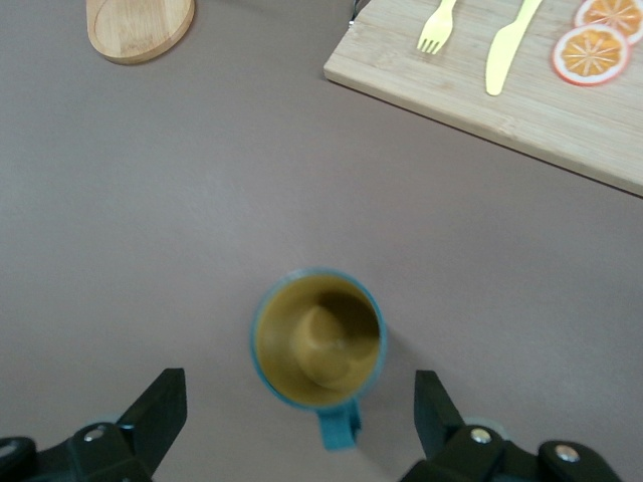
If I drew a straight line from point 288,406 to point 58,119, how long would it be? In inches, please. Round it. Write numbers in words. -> seventeen inches
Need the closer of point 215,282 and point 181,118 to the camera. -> point 215,282
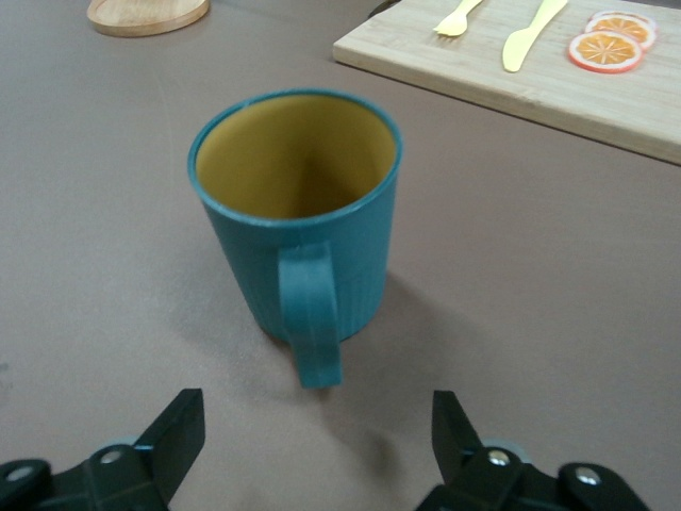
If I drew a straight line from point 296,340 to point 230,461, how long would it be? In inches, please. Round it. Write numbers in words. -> three inches
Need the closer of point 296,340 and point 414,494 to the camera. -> point 296,340
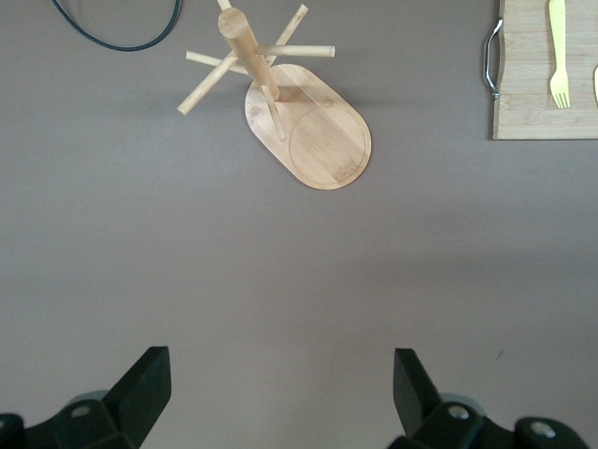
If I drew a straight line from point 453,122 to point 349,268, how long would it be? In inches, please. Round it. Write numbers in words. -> eleven inches
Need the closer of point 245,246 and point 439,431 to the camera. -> point 439,431
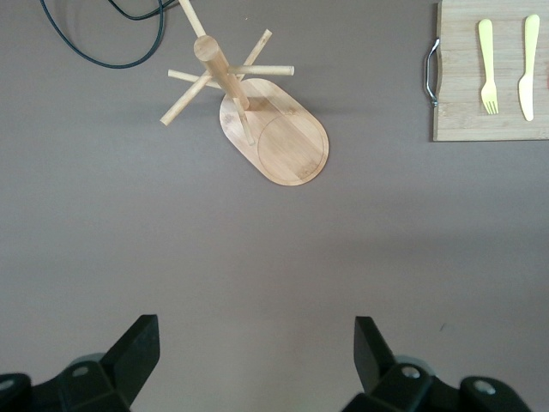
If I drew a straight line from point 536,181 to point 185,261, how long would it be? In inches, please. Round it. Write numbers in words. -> twenty-seven inches
